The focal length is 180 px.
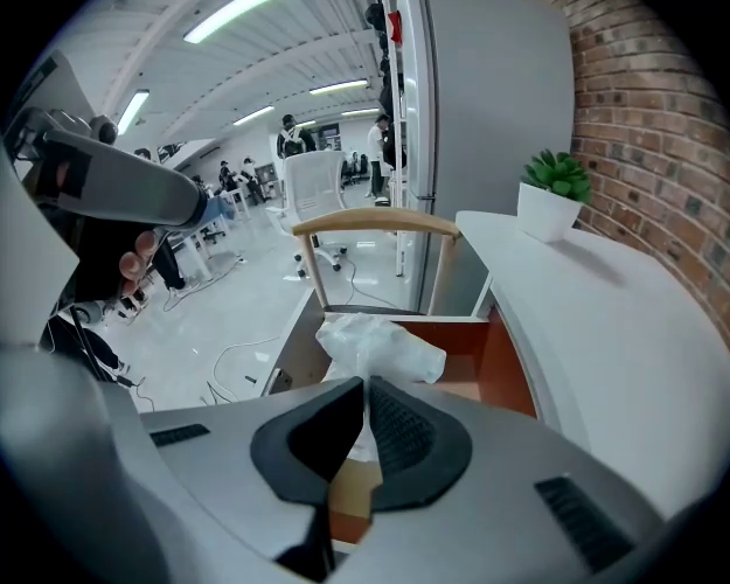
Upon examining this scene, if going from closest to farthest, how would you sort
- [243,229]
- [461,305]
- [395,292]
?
[461,305], [395,292], [243,229]

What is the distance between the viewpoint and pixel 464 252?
0.598 m

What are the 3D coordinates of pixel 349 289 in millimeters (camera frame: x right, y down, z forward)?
(-110, -21, 1276)

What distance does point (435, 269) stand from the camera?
67.1cm

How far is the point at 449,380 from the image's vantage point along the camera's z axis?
27.5 centimetres

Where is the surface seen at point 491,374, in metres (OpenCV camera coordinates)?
(0.191, 0.126, 0.220)

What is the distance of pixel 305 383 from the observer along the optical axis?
0.230 m

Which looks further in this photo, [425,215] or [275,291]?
[275,291]

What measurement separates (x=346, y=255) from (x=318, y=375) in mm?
1452

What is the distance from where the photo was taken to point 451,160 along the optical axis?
0.417 meters

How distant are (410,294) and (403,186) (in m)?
0.678

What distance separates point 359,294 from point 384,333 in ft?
3.624

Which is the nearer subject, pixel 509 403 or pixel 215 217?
pixel 509 403

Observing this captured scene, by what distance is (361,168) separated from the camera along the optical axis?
3799 mm

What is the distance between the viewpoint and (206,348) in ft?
3.025

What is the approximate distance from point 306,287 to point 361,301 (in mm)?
472

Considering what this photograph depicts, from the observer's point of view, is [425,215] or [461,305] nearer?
[425,215]

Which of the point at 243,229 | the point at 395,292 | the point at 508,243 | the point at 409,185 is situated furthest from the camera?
the point at 243,229

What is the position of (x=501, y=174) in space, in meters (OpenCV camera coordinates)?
(0.427, -0.367, 0.406)

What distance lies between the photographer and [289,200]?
102.5cm

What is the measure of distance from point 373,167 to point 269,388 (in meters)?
3.476

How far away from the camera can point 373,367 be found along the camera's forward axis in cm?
10.8

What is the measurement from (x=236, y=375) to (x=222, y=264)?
1.603 meters
